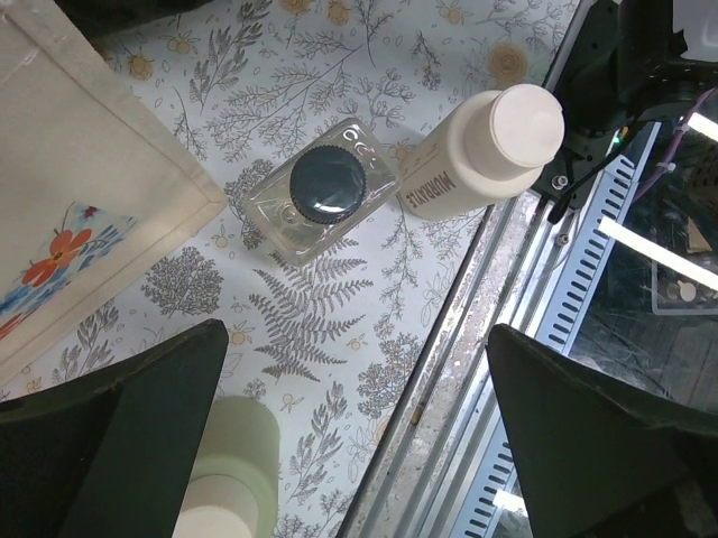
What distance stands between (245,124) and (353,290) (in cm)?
16.8

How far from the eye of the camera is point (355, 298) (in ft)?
1.25

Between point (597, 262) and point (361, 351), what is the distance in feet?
0.80

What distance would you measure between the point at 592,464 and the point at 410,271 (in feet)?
1.02

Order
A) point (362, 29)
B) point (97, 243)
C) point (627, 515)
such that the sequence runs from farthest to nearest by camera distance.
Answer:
point (362, 29) > point (97, 243) > point (627, 515)

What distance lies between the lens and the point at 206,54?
36.0 cm

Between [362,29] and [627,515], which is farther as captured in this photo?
[362,29]

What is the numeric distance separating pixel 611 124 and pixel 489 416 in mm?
281

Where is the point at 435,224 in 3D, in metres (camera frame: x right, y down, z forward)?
(0.067, -0.045, 0.393)

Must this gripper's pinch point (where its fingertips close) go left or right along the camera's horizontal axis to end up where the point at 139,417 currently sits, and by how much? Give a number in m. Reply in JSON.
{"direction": "left", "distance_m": 0.045}

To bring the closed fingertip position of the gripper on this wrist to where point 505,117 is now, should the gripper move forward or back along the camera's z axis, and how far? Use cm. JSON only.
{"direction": "forward", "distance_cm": 8.7}

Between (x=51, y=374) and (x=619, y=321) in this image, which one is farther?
(x=619, y=321)

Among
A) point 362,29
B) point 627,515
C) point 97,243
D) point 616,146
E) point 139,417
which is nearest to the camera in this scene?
point 627,515

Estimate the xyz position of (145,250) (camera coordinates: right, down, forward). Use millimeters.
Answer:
(-173, -20, 346)

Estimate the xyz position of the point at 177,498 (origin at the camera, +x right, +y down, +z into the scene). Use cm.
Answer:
(-4.9, 5.9, 11.4)

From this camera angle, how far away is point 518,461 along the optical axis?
0.393 feet

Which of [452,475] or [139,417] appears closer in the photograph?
[139,417]

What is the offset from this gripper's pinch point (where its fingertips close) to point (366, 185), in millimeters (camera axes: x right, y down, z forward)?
(6, -60, 54)

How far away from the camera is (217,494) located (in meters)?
0.22

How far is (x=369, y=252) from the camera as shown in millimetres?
383

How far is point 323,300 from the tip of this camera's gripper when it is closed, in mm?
228

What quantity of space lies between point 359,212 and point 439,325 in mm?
212

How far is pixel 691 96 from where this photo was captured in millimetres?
292

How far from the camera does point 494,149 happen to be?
0.24 meters

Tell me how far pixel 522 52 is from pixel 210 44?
0.28 meters

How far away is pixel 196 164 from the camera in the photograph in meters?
0.31

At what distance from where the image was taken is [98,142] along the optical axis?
0.19 metres
